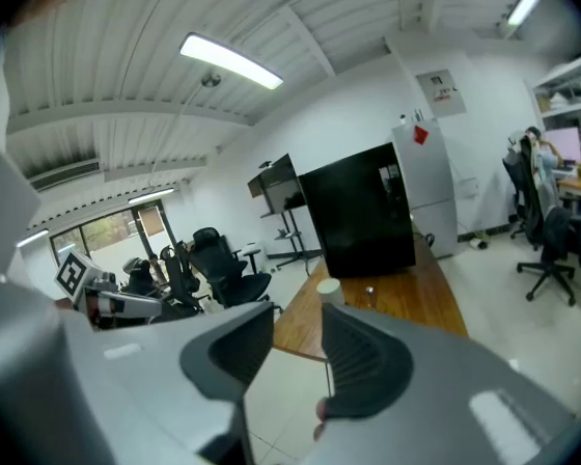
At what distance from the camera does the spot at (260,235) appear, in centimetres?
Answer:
It's about 326 centimetres away.
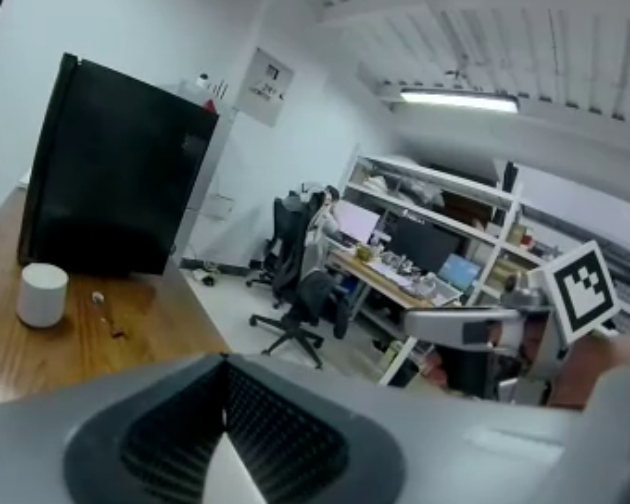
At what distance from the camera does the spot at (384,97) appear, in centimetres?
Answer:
It's about 364 centimetres away.
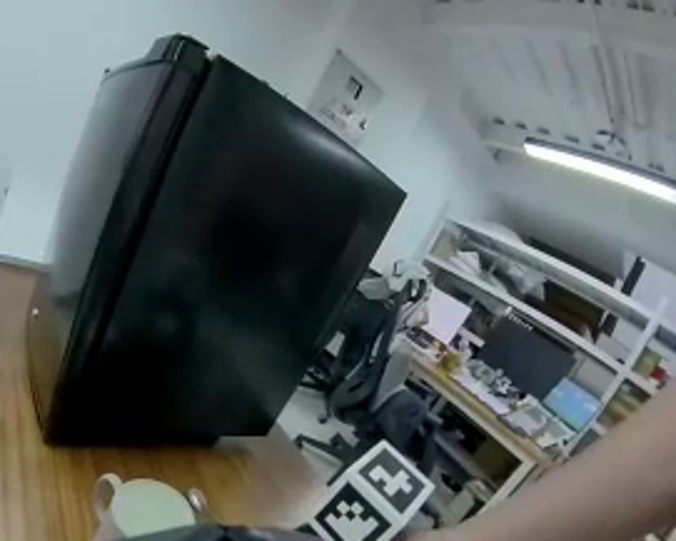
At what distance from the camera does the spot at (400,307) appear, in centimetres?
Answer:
It's about 186 centimetres away.
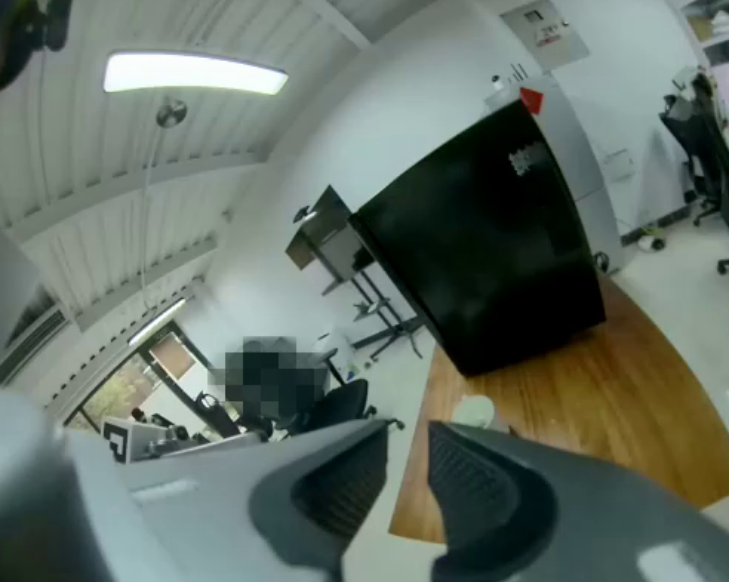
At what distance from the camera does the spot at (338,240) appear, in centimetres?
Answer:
It's about 212 centimetres away.
